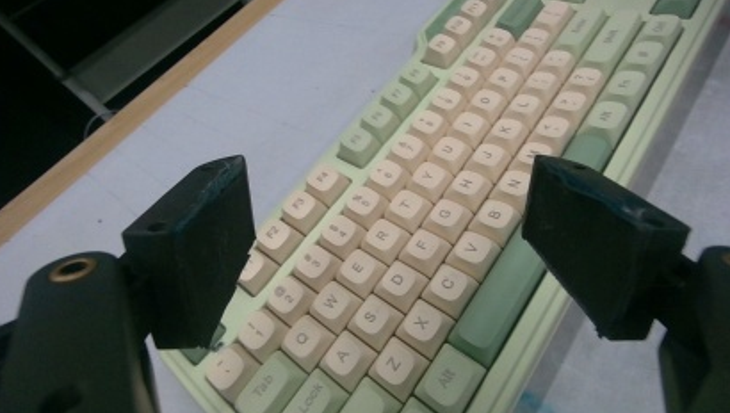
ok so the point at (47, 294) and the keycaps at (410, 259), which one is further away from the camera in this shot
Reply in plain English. Between the point at (47, 294) and the keycaps at (410, 259), the object deeper in the scene is the keycaps at (410, 259).
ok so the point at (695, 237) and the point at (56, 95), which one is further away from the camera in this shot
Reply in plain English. Between the point at (695, 237) and the point at (56, 95), the object deeper in the scene is the point at (56, 95).
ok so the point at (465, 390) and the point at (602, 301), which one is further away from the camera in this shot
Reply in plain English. Between the point at (465, 390) and the point at (602, 301), the object deeper in the scene is the point at (465, 390).
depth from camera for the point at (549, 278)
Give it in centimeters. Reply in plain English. The camera sees the point at (549, 278) at a depth of 15.4 cm.
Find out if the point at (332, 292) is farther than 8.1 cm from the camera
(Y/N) Y.
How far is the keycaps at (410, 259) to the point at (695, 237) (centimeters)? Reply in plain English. The distance of the keycaps at (410, 259) from the point at (695, 237) is about 12.5 cm.
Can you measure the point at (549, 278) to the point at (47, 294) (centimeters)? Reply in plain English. Measured point to point, the point at (549, 278) and the point at (47, 294) are 15.6 cm apart.
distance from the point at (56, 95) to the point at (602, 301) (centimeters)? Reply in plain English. Going straight from the point at (56, 95) to the point at (602, 301) covers 170.9 cm.
